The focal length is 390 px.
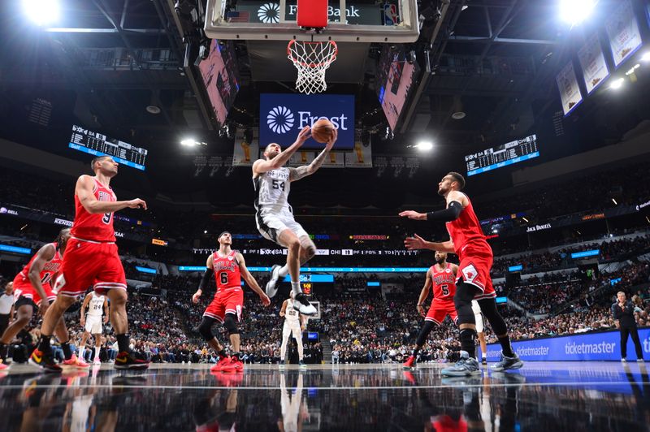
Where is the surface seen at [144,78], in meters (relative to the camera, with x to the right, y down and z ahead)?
(-6.08, -4.63, 13.16)

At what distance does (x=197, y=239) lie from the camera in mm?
32750

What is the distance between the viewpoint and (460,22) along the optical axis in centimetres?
1348

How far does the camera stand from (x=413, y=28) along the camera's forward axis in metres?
5.82

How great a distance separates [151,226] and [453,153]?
2326cm

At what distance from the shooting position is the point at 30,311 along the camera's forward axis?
5.29m

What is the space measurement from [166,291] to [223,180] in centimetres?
980

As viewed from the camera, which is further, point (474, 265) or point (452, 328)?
point (452, 328)

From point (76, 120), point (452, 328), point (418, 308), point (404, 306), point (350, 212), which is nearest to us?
point (418, 308)

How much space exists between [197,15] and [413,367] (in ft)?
31.9

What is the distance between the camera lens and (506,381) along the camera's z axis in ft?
10.6

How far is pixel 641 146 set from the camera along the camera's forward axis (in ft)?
80.1

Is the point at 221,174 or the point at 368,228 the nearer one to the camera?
the point at 221,174

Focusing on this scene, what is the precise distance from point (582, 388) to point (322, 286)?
30.8 meters

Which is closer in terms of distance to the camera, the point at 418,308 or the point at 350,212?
the point at 418,308

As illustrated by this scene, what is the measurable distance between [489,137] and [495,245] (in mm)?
14633

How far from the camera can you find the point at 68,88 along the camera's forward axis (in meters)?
15.9

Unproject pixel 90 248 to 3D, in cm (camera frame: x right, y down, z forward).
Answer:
(-238, 33, 398)

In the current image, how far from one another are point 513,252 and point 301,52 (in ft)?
87.9

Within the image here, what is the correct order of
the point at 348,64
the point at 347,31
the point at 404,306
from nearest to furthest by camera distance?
the point at 347,31 → the point at 348,64 → the point at 404,306

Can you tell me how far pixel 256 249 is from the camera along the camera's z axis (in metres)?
32.6

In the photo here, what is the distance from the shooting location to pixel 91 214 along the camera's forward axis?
13.4 ft

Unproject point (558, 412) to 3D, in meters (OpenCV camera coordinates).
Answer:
(0.99, 0.83, 1.66)
